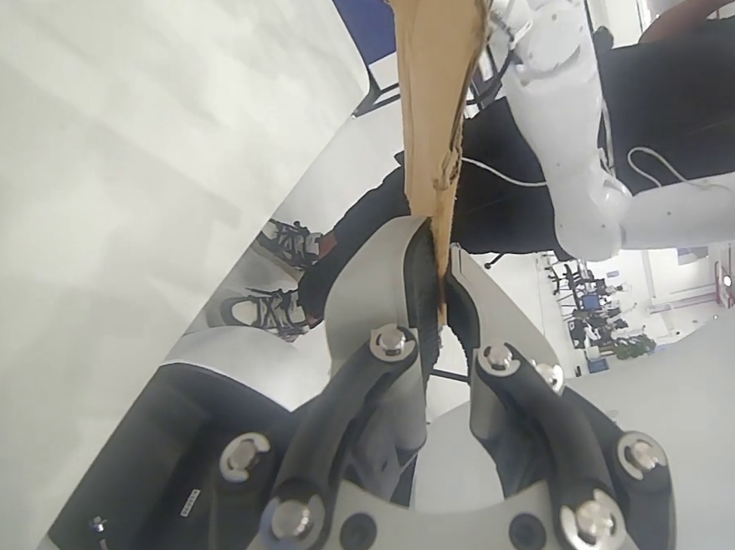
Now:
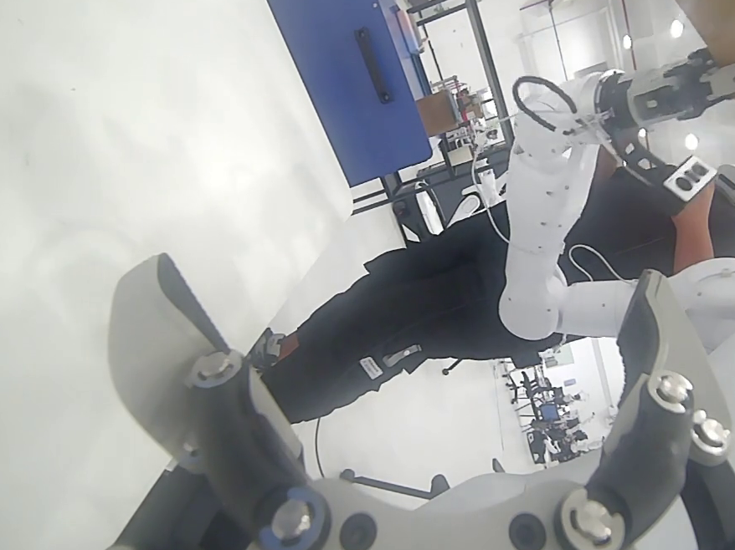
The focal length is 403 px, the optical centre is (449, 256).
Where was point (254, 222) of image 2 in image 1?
[236, 100]
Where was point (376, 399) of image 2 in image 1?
hidden
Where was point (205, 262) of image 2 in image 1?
[170, 150]
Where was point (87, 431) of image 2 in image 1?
[20, 364]
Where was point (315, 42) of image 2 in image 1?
out of view
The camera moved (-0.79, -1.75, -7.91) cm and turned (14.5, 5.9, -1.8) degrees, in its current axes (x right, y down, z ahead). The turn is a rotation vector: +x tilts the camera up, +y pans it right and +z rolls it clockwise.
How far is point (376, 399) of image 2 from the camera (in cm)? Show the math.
Same point in image 1: hidden, so can't triangulate
Estimated depth ≈ 219.8 cm
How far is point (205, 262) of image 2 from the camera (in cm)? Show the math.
Same point in image 1: (170, 150)
Lens distortion: too large to triangulate
Estimated depth ≈ 33.0 cm
